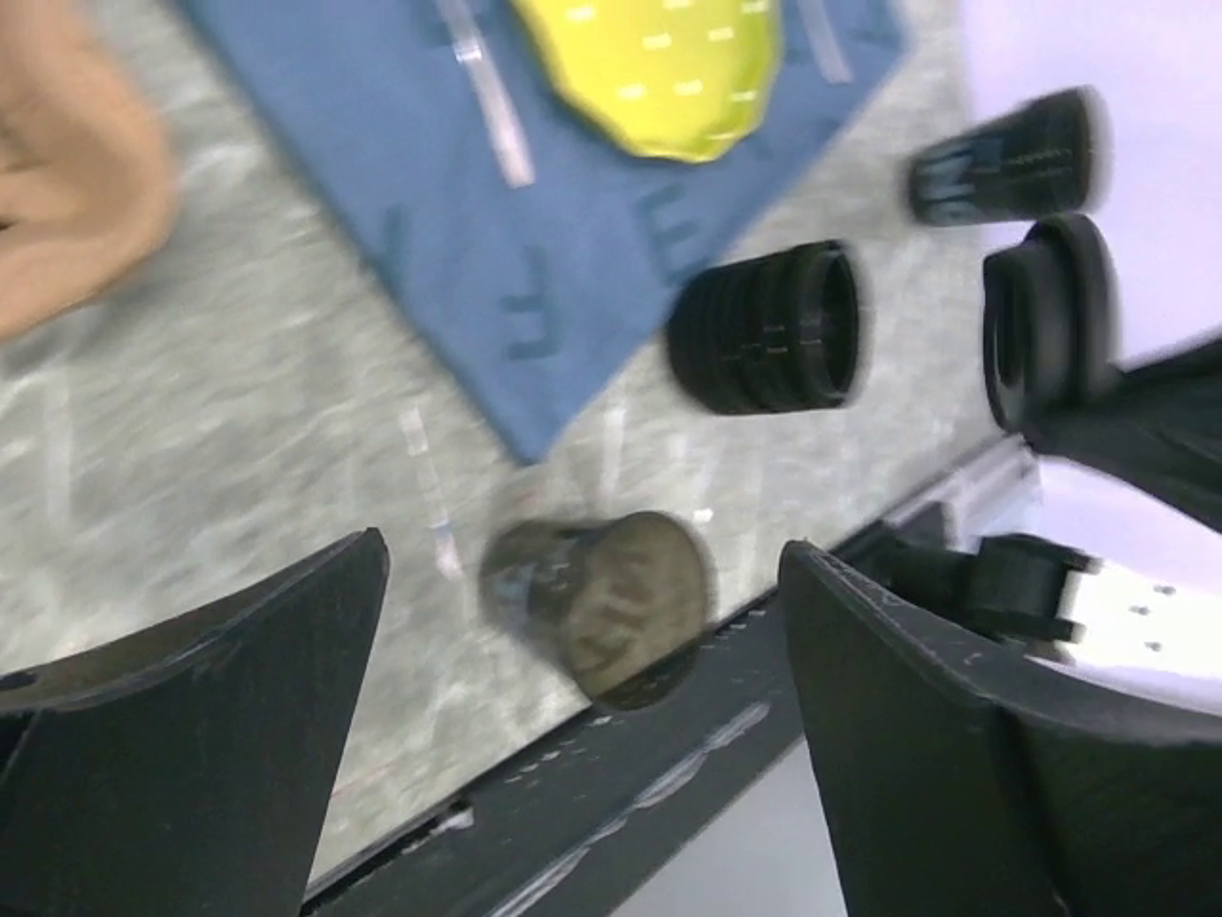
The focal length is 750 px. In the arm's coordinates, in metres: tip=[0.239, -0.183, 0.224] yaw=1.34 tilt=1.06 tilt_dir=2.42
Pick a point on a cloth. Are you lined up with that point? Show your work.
Cloth: at (537, 285)
Where the gripper would land, going straight down: (270, 499)
Offset right in the picture ≈ 0.124 m
Offset up in the picture ≈ 0.107 m
Picture right, in the arm's axes = (cos(yaw), sin(yaw)) = (cos(1.34), sin(1.34)) = (0.229, 0.973)
Picture up, in the arm's axes = (-sin(yaw), cos(yaw)) = (-0.973, 0.229)
Move = offset right × picture right + offset up × picture up = 0.124 × (0.229, 0.973) + 0.107 × (-0.973, 0.229) = (-0.076, 0.145) m
Target = tip + move = (0.239, -0.183) + (-0.076, 0.145) = (0.163, -0.038) m
Length of the move = √((-0.076)² + 0.145²) = 0.164 m
Lined up (within 0.02 m)? 0.164 ≥ 0.02, so no
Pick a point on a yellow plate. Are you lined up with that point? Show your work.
Yellow plate: at (673, 75)
Where the gripper would land, going straight down: (270, 499)
Offset right in the picture ≈ 0.212 m
Offset up in the picture ≈ 0.243 m
Picture right, in the arm's axes = (cos(yaw), sin(yaw)) = (cos(1.34), sin(1.34)) = (0.229, 0.973)
Picture up, in the arm's axes = (-sin(yaw), cos(yaw)) = (-0.973, 0.229)
Move = offset right × picture right + offset up × picture up = 0.212 × (0.229, 0.973) + 0.243 × (-0.973, 0.229) = (-0.188, 0.262) m
Target = tip + move = (0.239, -0.183) + (-0.188, 0.262) = (0.051, 0.079) m
Length of the move = √((-0.188)² + 0.262²) = 0.322 m
Lined up (within 0.02 m)? 0.322 ≥ 0.02, so no
